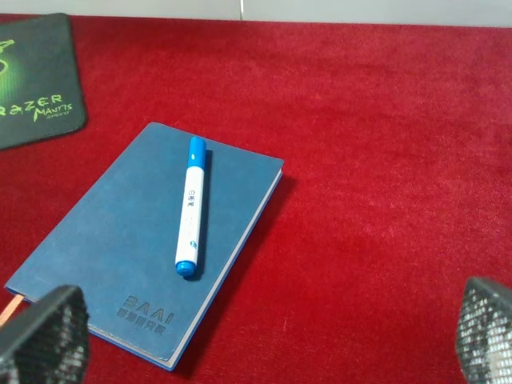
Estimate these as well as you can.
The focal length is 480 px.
Is the pen at [194, 178] within 4.1 cm of the gripper's line of approach?
Nope
How far does the TCP still need to travel forward to reach the level of the pen at [194, 178]? (Unit: centimeters)
30.4 cm
